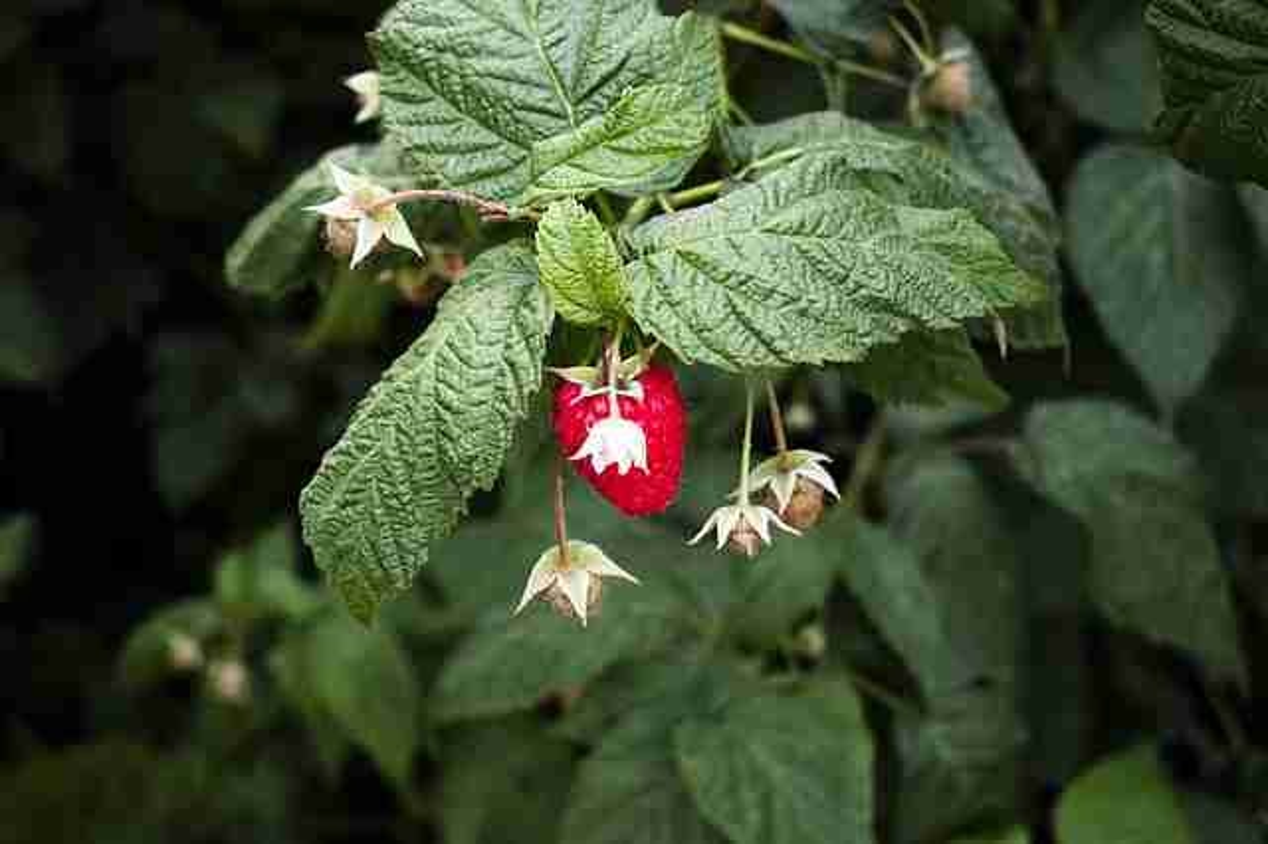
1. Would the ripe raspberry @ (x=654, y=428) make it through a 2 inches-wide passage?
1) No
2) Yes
2
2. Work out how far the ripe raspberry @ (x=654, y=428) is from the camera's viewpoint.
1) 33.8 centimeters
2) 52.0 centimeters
1
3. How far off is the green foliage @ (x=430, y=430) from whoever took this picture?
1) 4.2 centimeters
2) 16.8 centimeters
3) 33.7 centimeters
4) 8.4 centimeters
3
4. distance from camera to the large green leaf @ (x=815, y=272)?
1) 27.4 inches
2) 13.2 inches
2
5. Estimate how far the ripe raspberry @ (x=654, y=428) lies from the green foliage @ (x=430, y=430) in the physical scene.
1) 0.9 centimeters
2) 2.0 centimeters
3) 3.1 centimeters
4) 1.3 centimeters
3
